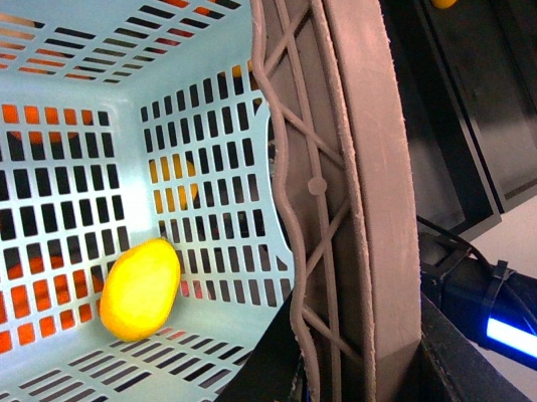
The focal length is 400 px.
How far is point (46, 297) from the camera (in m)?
0.288
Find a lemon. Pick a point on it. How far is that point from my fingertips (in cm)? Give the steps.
Where the fingertips would meet: pixel (351, 282), depth ≈ 10.2 cm
Lemon: pixel (141, 286), depth ≈ 30.7 cm
Forward = object depth - fingertip depth = 30.7 - 10.2 = 20.5 cm
Right of the fingertips ≈ -14.3 cm
Down from the fingertips ≈ 4.7 cm
Straight-line distance = √(forward² + right² + down²) = √(20.5² + (-14.3)² + 4.7²) = 25.4 cm
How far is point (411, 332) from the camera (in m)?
0.074
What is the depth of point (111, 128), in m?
0.331
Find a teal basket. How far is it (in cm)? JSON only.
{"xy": [128, 114], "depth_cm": 33.9}
